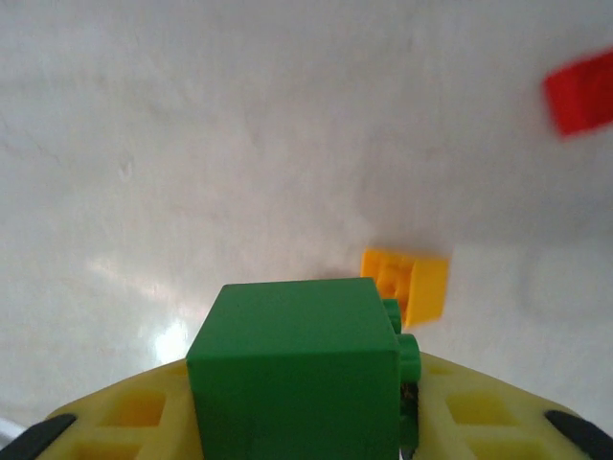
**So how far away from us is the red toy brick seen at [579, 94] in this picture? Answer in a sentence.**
That's 16.3 centimetres.

